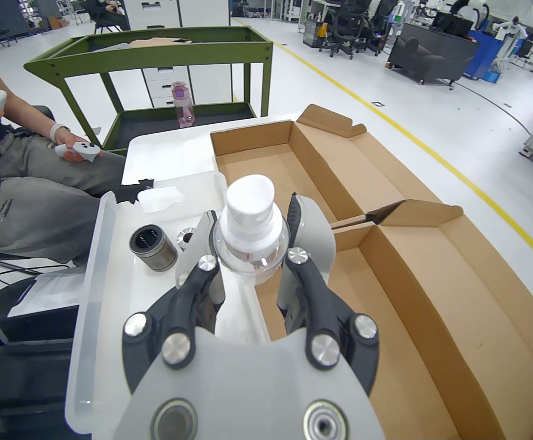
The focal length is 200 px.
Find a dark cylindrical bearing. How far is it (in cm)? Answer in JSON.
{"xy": [152, 246], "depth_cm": 28.4}
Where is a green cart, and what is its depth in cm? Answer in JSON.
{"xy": [165, 54], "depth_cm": 54.4}
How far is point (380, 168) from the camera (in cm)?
50.5
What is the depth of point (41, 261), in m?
0.58
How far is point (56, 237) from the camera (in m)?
0.48
